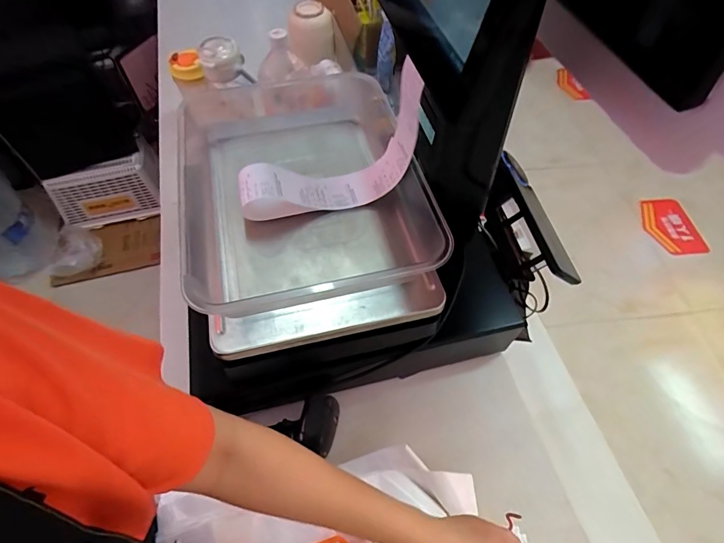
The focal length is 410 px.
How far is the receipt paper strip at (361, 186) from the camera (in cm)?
48.7
